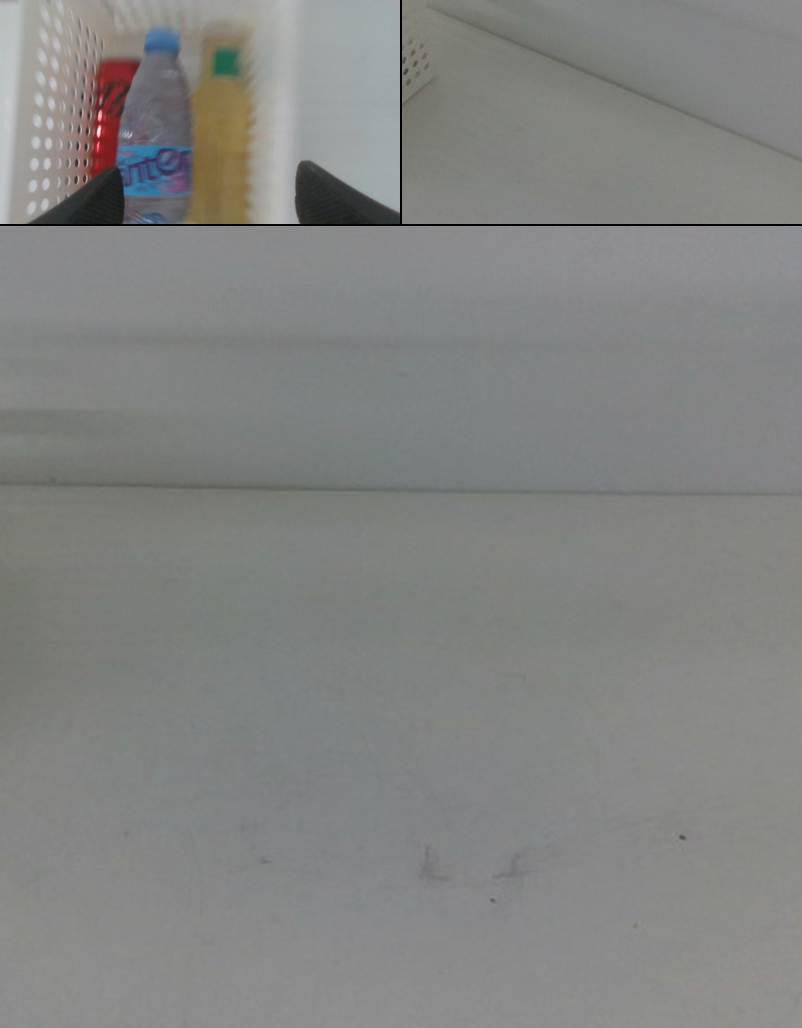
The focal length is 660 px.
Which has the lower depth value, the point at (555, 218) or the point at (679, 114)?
the point at (555, 218)
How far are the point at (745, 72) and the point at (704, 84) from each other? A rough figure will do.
2 inches
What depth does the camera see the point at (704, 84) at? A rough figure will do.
27 inches
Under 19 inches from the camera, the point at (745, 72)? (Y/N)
N
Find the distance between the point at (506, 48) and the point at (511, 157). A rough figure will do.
7 inches
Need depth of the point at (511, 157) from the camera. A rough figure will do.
27 inches
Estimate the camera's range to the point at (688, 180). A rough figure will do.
26 inches
